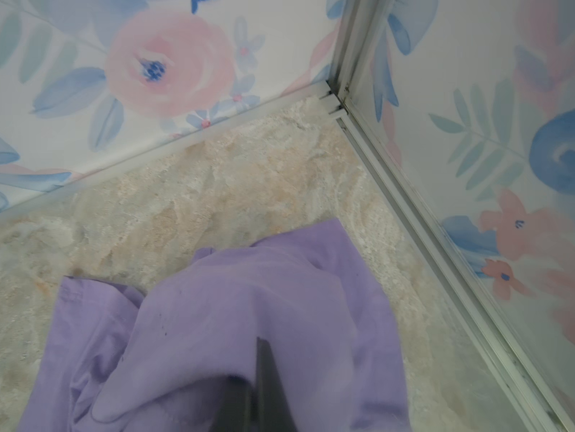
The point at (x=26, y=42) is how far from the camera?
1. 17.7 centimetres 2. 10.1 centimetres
1
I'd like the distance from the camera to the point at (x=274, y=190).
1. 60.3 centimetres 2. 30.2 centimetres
2
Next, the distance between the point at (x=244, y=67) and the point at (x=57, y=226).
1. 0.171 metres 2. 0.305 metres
2
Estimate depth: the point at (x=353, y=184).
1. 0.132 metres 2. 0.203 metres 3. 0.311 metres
3
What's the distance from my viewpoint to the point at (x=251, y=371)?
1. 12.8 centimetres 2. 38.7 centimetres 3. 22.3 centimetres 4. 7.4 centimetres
4
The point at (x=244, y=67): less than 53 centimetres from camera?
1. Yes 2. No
1
